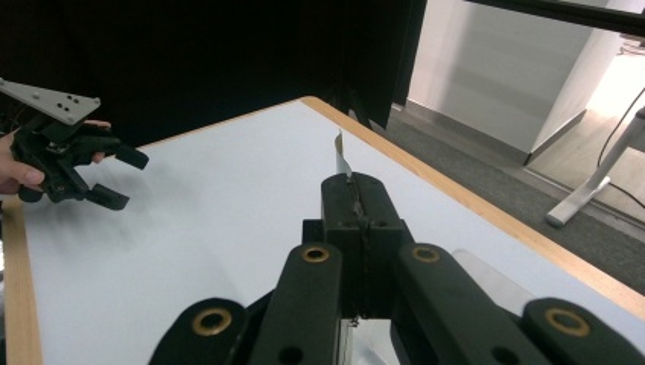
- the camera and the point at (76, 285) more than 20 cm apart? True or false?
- True
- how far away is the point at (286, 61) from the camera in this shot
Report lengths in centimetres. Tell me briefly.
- About 145.1 cm.
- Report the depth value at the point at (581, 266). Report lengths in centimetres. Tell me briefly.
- It's about 42.3 cm away.
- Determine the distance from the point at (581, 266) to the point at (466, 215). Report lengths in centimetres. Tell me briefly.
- Close to 15.2 cm.
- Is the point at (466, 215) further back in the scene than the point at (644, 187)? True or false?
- False
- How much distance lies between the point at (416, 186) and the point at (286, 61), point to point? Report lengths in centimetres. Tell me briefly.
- I get 112.3 cm.
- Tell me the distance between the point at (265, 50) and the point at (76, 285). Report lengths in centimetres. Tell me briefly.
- About 119.6 cm, straight-line.
